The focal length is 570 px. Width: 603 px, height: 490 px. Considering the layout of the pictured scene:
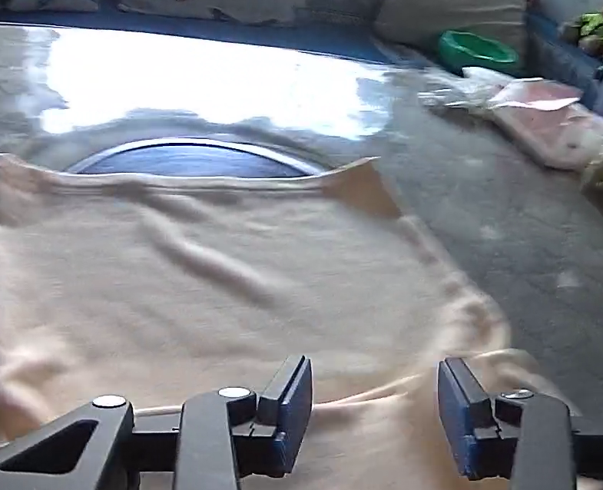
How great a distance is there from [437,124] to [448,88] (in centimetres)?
10.3

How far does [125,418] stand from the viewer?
93 mm

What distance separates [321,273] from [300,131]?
7.05 inches

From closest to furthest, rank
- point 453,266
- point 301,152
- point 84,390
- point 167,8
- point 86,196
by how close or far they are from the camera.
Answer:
point 84,390 → point 86,196 → point 453,266 → point 301,152 → point 167,8

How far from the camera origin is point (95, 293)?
0.282 meters

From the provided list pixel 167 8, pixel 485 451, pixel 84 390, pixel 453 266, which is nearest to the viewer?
pixel 485 451

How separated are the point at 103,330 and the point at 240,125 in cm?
24.4

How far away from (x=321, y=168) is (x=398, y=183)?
0.208ft

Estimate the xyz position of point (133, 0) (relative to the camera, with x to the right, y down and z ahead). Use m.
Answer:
(-0.533, -0.737, 1.587)

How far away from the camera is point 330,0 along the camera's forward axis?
1875mm

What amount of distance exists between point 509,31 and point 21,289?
208.5 centimetres

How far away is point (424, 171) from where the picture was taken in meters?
0.477

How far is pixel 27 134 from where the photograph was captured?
0.376m

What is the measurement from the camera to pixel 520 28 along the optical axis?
1.965 metres

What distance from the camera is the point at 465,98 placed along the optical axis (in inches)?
24.69

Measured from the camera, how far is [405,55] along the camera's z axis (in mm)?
1786

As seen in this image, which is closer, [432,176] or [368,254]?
[368,254]

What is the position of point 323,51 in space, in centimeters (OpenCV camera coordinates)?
(5.6, -58.2, 165.3)

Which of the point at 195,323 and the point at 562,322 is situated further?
the point at 562,322

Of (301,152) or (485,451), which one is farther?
(301,152)

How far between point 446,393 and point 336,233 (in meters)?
0.252

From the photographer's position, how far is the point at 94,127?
0.406 m

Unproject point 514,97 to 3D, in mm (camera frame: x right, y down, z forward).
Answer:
(238, -167, 601)
